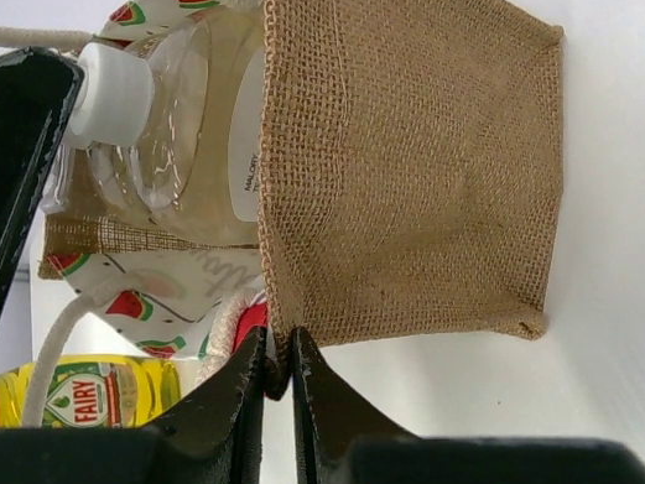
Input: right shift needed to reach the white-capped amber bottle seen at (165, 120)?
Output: Nope
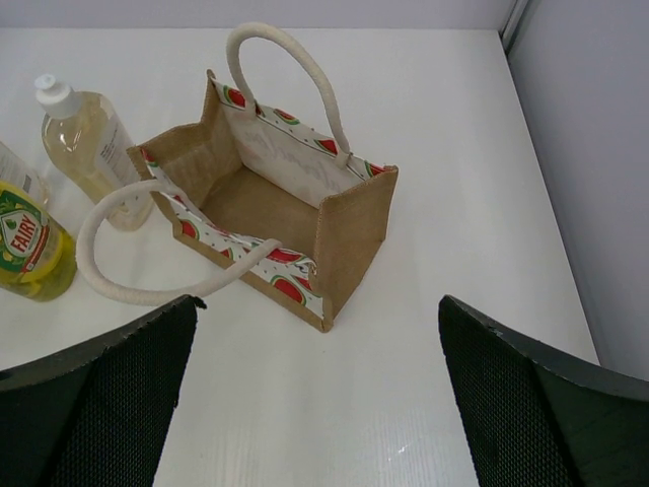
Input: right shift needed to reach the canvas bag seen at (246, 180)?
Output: Nope
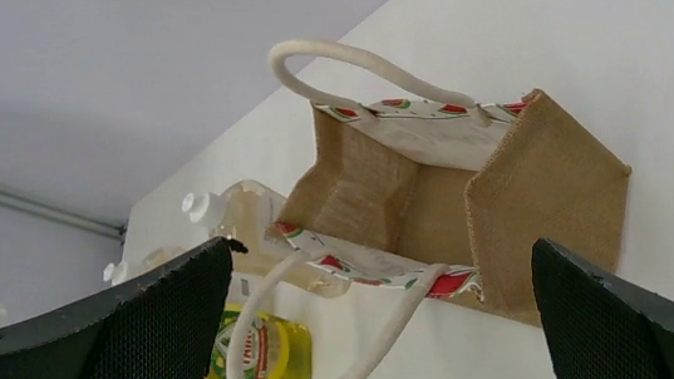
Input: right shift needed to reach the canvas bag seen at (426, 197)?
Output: Yep
